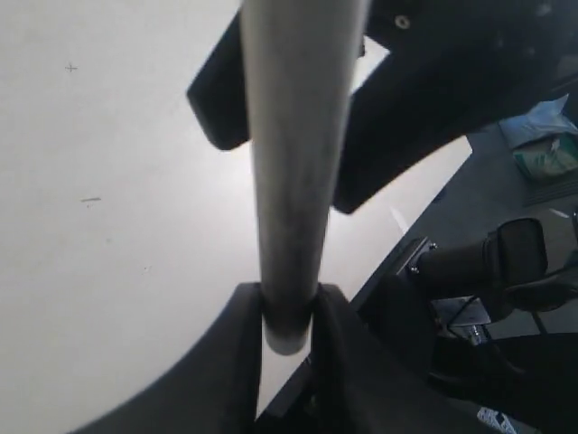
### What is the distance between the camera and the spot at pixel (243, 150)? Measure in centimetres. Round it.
The spot at pixel (243, 150) appears at a camera distance of 45 centimetres.

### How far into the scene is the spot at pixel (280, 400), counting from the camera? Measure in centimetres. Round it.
The depth of the spot at pixel (280, 400) is 39 centimetres.

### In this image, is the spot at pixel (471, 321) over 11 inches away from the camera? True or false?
True

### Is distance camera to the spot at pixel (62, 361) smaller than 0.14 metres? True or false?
False

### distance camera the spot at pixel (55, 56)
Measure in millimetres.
From the viewpoint of this photo, the spot at pixel (55, 56) is 338 millimetres away.

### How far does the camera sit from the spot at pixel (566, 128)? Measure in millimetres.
The z-distance from the camera to the spot at pixel (566, 128) is 3456 millimetres.

